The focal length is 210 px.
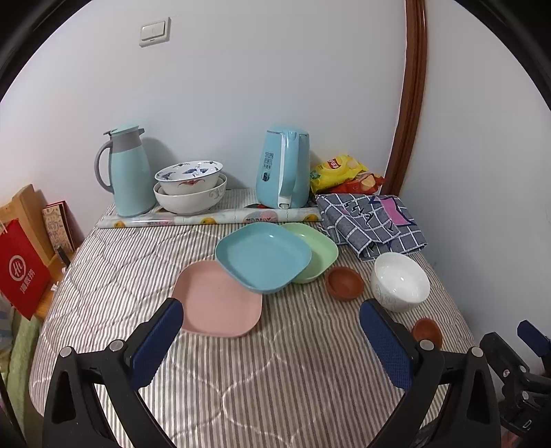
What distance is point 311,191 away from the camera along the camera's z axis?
23.41 inches

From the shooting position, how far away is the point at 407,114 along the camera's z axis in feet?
1.706

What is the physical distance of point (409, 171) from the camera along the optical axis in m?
0.617

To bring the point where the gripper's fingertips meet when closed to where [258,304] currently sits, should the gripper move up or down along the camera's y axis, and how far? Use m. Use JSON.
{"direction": "down", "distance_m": 0.063}

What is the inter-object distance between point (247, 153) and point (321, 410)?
637mm

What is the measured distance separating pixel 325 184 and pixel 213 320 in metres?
0.458

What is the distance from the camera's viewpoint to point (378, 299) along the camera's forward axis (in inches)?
12.73

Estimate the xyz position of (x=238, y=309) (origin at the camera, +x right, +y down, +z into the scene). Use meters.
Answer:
(-0.054, 0.111, 0.322)

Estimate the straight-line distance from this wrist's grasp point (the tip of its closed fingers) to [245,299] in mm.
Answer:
218

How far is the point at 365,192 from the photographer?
0.518m

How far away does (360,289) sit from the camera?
338 millimetres

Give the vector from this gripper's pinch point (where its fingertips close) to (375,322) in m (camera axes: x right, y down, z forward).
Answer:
(0.052, 0.006, -0.040)

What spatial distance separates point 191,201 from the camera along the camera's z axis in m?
0.451

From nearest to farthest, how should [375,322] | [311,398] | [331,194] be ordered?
[375,322]
[311,398]
[331,194]

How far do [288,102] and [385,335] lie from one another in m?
0.620

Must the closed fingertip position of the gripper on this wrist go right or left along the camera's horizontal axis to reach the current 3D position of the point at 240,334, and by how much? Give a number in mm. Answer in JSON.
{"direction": "left", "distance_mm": 43}

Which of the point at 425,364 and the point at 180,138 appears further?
the point at 180,138

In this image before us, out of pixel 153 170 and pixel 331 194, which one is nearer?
pixel 331 194

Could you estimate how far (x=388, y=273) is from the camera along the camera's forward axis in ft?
1.209

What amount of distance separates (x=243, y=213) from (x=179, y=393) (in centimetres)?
39.5

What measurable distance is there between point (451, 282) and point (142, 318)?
773mm

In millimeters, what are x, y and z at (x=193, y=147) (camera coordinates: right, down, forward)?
(-234, -271, 553)

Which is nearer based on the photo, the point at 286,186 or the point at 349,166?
the point at 286,186

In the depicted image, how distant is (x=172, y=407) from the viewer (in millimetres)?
189

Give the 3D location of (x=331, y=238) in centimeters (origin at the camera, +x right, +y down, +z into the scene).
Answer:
(13.5, -0.2, 46.6)

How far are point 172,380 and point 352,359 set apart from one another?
0.262m

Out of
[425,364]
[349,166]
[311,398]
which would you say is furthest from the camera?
[349,166]
